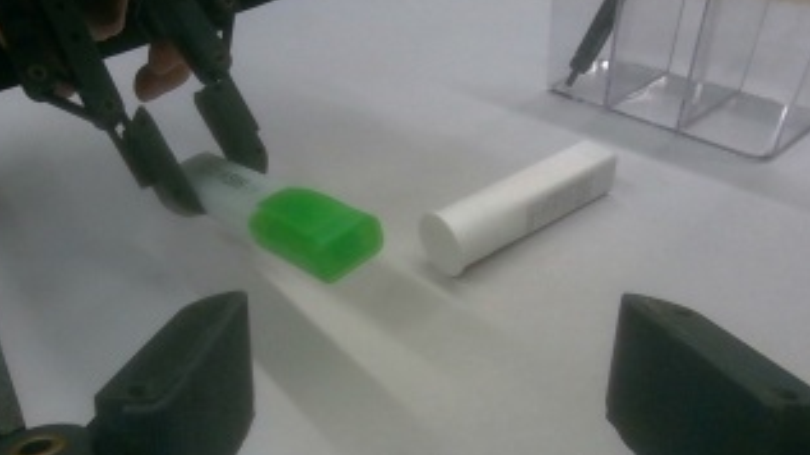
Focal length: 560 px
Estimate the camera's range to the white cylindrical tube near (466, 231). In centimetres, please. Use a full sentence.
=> The estimated depth of the white cylindrical tube near (466, 231) from the camera is 20.6 centimetres.
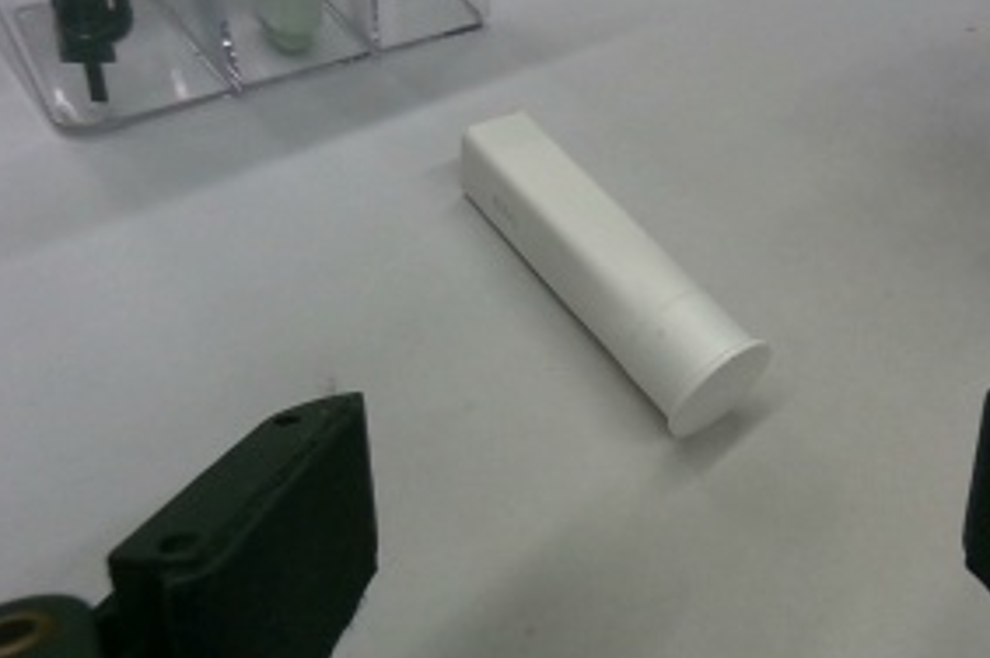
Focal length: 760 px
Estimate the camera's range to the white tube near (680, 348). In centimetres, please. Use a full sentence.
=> The estimated depth of the white tube near (680, 348) from the camera is 15.2 centimetres.
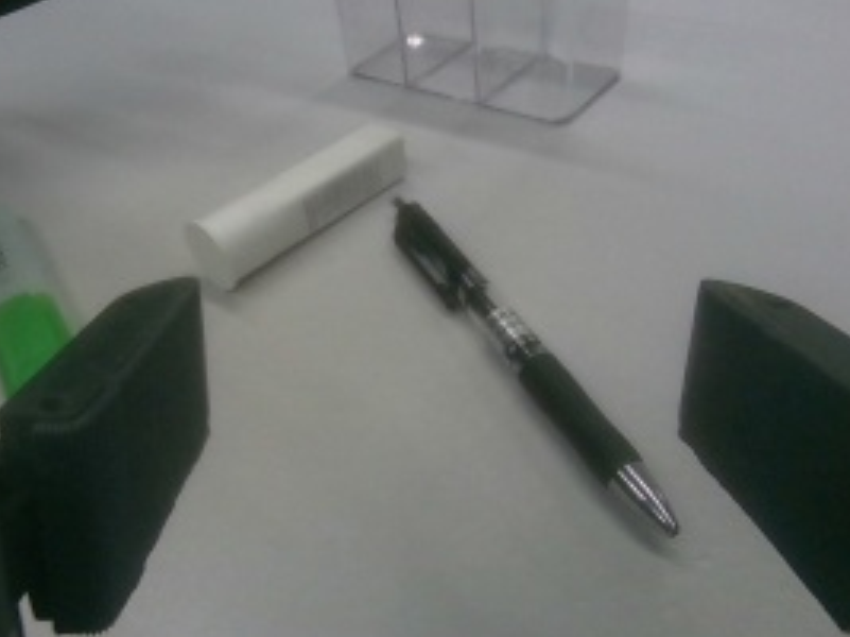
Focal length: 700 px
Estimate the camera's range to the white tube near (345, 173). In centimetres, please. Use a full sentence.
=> The estimated depth of the white tube near (345, 173) from the camera is 25.5 centimetres.
